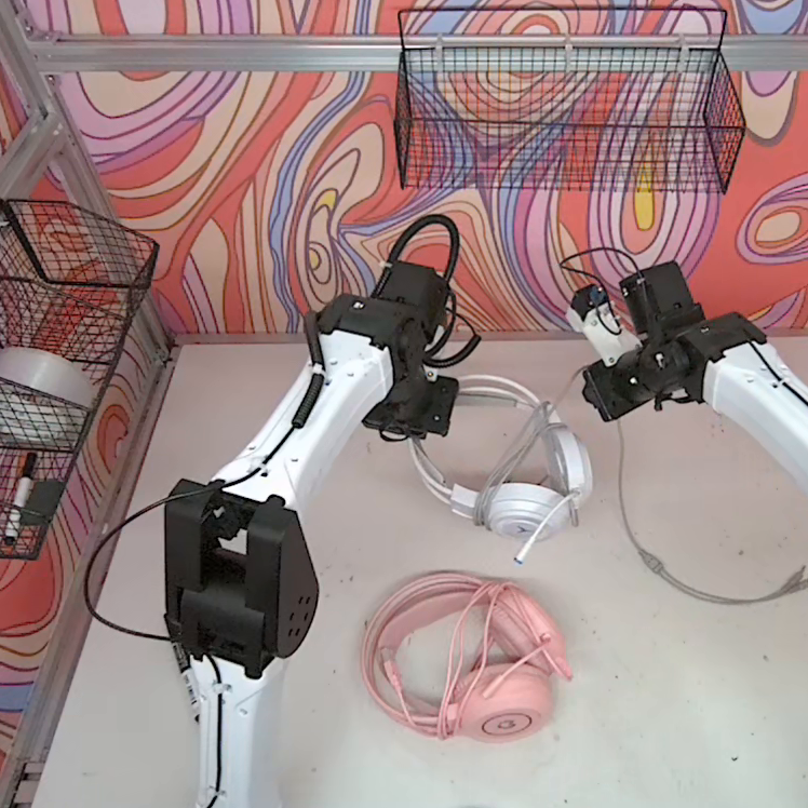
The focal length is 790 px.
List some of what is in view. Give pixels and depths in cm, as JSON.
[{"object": "pink headphones", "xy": [521, 658], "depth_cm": 77.6}, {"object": "grey tape roll", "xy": [31, 394], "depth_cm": 71.2}]
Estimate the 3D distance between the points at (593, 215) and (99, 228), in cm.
63.4
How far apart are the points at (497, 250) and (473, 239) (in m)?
0.040
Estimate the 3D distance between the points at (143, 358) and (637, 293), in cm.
82.8
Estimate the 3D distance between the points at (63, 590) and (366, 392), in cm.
61.4
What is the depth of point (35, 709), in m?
0.910
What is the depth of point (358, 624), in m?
0.916
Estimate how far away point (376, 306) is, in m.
0.688
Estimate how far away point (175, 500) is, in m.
0.539
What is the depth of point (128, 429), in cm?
117.6
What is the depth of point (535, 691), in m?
0.804
